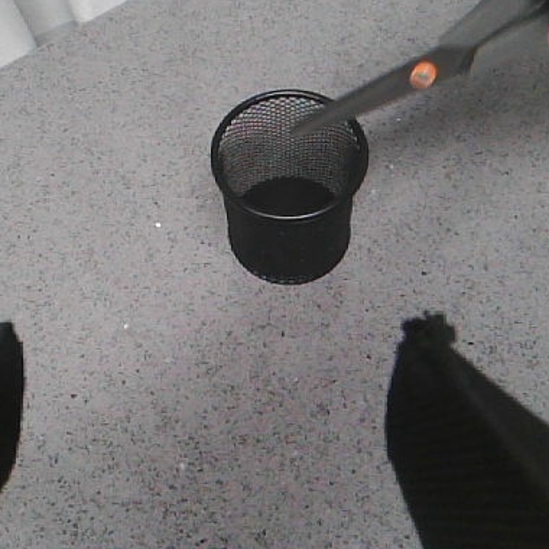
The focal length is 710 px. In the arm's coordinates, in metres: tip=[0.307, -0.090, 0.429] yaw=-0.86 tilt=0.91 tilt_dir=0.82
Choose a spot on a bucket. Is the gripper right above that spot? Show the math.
Bucket: at (291, 187)
Going straight down, the gripper lands at: (267, 541)
Offset right in the image ~ 0.022 m
Offset up in the image ~ 0.216 m
Image right, in the arm's axes = (cos(yaw), sin(yaw)) = (cos(-0.86), sin(-0.86)) = (0.652, -0.758)
Image up, in the arm's axes = (-sin(yaw), cos(yaw)) = (0.758, 0.652)
Move = offset right * image right + offset up * image up = 0.022 * (0.652, -0.758) + 0.216 * (0.758, 0.652) = (0.178, 0.124) m
New position = tip + move = (0.307, -0.090) + (0.178, 0.124) = (0.485, 0.034) m
Distance to move = sqrt(0.178**2 + 0.124**2) = 0.217 m
Lined up (within 0.02 m)? 0.217 >= 0.02, so no
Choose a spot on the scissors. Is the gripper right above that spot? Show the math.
Scissors: at (497, 19)
Going straight down, the gripper lands at: (267, 541)
Offset right in the image ~ 0.108 m
Offset up in the image ~ 0.182 m
Image right, in the arm's axes = (cos(yaw), sin(yaw)) = (cos(-0.86), sin(-0.86)) = (0.652, -0.758)
Image up, in the arm's axes = (-sin(yaw), cos(yaw)) = (0.758, 0.652)
Move = offset right * image right + offset up * image up = 0.108 * (0.652, -0.758) + 0.182 * (0.758, 0.652) = (0.208, 0.037) m
New position = tip + move = (0.307, -0.090) + (0.208, 0.037) = (0.515, -0.053) m
Distance to move = sqrt(0.208**2 + 0.037**2) = 0.211 m
Lined up (within 0.02 m)? 0.211 >= 0.02, so no
